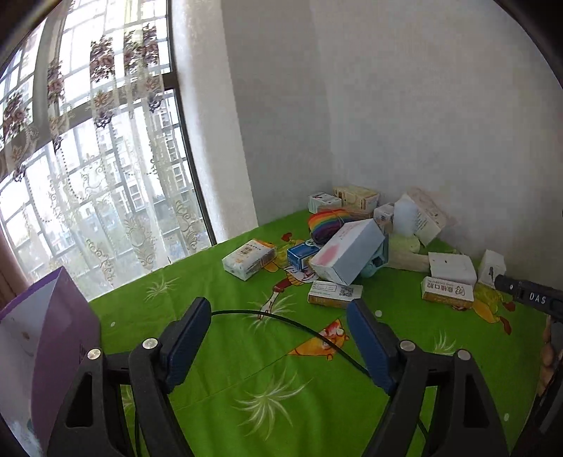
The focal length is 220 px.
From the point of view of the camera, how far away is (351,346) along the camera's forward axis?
0.664ft

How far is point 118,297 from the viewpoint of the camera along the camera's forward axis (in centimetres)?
31.0

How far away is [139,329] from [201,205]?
0.759 m

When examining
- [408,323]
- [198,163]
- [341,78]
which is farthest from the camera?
[198,163]

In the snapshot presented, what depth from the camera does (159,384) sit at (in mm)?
52

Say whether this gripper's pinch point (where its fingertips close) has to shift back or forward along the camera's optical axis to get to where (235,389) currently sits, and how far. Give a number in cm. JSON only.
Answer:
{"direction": "forward", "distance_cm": 4.4}

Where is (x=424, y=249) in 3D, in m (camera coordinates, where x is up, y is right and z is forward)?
(-0.010, 0.257, 0.319)

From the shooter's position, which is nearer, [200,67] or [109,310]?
[109,310]

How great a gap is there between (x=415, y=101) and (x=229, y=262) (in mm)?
423

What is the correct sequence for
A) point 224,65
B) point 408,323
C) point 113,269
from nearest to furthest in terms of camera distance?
point 408,323
point 224,65
point 113,269

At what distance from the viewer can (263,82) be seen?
0.331 m

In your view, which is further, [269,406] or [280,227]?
[280,227]

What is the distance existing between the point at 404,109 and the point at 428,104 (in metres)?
0.054

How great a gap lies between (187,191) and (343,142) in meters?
0.516

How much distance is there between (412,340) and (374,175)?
0.352 metres

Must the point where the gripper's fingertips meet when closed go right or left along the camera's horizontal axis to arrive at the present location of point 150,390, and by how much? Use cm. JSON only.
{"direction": "left", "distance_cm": 3.8}

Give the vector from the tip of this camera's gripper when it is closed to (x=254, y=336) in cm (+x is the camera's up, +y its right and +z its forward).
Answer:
(-7.2, -2.7, 10.0)

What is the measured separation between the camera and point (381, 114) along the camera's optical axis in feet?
1.100

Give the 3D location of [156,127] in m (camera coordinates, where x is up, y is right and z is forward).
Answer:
(0.353, -0.370, 0.519)

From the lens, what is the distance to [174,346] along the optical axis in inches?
2.71

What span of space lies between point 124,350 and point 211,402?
0.154 m

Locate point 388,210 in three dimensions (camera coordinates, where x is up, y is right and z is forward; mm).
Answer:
(62, 210, 374)

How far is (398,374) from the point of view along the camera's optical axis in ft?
0.189

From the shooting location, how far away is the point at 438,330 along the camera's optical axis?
186 millimetres

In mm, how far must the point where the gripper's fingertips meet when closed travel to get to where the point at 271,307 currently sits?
145

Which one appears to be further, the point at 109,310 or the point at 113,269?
the point at 113,269

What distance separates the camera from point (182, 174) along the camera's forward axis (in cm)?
64.9
